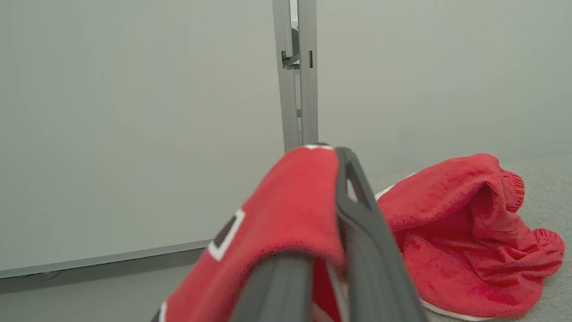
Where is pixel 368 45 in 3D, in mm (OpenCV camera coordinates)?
(173, -240, 696)

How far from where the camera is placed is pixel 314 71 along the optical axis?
70.8 centimetres

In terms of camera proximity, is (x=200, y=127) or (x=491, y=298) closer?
(x=491, y=298)

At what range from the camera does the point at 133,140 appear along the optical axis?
2.367ft

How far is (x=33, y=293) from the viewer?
845mm

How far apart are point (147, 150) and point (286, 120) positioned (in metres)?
0.290

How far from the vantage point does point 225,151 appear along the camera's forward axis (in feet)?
2.493

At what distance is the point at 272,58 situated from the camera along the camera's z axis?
0.686 metres

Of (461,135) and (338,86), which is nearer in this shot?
(338,86)

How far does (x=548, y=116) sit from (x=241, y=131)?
78.0 centimetres

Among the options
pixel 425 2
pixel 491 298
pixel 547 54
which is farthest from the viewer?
pixel 547 54

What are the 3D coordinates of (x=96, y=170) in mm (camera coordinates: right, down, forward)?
(-380, 18, 739)

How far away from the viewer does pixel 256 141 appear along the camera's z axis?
76.0cm

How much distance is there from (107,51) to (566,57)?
1.021 m

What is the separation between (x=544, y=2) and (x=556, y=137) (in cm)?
37.1

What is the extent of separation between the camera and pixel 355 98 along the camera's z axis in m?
0.744

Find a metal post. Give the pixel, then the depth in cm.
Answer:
(308, 16), 65.8 cm

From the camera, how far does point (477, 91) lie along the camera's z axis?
774 millimetres
